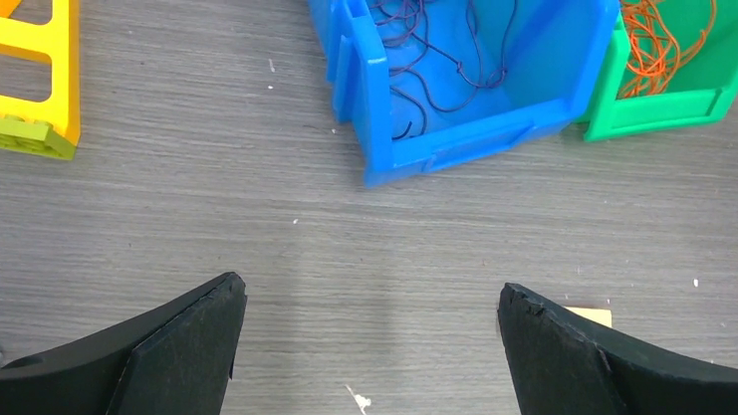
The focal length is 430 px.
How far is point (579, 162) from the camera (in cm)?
34.1
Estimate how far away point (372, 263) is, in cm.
29.8
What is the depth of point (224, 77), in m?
0.306
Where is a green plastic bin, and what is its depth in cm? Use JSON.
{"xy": [694, 102], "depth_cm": 31.9}
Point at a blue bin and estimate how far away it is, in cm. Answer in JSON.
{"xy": [445, 102], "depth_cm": 32.8}
